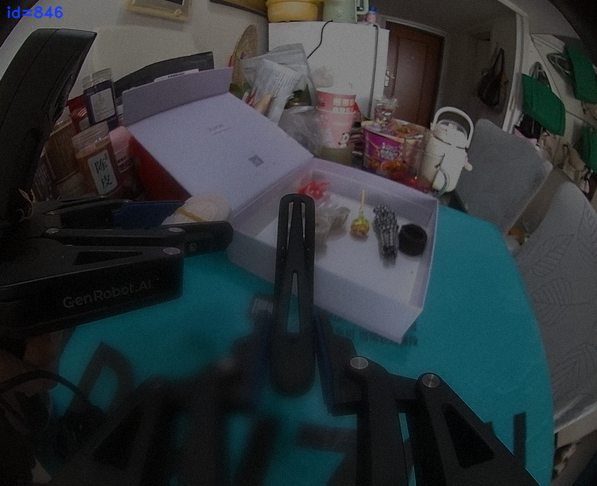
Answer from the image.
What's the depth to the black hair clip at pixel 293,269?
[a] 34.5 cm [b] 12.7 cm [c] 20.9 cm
b
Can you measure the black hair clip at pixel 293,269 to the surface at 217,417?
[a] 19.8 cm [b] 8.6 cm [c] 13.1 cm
b
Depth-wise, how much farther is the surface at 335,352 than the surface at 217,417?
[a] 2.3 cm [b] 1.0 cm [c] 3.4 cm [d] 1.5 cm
c
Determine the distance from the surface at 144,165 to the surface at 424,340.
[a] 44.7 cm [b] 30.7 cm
a
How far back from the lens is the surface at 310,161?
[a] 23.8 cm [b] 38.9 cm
b
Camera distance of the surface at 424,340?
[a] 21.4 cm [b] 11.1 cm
a
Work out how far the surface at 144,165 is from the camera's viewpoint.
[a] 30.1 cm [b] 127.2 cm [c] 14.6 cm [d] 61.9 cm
a
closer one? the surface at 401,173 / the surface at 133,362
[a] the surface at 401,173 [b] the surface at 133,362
b
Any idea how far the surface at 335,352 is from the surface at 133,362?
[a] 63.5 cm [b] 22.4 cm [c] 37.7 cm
b
